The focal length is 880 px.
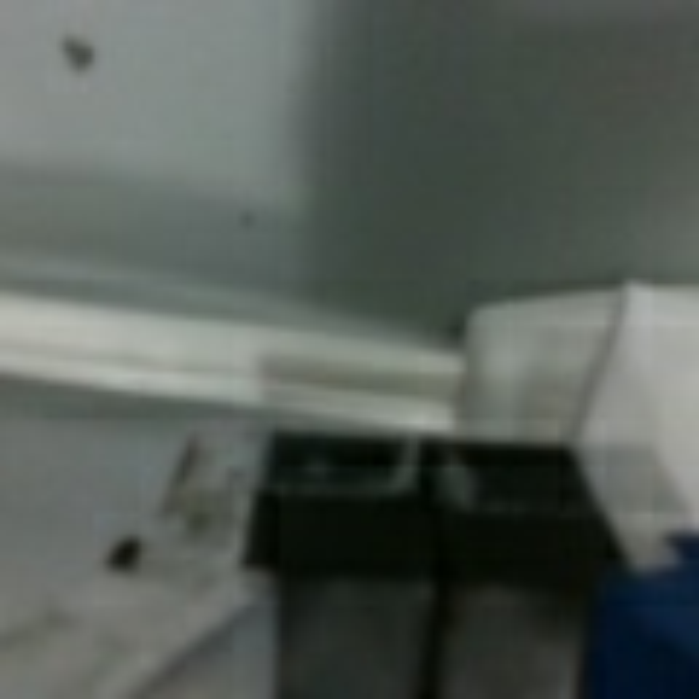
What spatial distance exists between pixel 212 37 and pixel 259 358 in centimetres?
2.5

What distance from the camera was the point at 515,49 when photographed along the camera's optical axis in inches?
2.67

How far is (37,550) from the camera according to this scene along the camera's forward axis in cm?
9.0

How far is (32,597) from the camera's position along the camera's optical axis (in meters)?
0.090

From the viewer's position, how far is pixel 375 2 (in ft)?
0.218

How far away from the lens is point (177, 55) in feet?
0.224

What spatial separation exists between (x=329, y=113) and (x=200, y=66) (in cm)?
1.0

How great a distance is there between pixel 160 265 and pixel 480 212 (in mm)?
28

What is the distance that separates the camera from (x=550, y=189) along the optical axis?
0.073 m

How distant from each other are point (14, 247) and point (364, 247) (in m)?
0.029

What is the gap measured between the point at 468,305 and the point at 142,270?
0.028 m

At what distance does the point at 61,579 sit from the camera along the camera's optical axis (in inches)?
3.55

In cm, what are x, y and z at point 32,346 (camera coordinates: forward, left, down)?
(7.0, 2.7, -0.2)

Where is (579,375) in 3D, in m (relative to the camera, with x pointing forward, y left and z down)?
(0.065, -0.015, 0.000)

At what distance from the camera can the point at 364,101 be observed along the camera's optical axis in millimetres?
70

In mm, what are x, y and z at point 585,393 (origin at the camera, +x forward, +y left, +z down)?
(64, -15, 1)

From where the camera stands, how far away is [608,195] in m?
0.073
